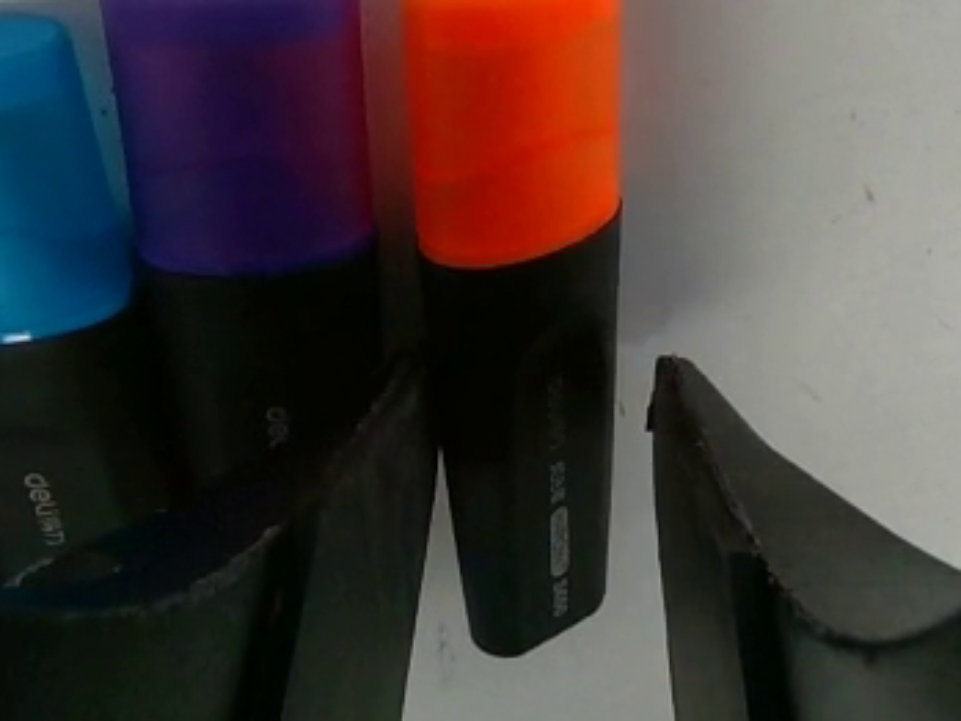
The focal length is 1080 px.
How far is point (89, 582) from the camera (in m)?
0.070
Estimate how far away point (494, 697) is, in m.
0.193
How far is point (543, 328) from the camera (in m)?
0.132
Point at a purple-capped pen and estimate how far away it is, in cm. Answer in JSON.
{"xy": [235, 48], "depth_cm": 10.8}
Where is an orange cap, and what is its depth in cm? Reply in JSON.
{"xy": [510, 34], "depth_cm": 11.3}
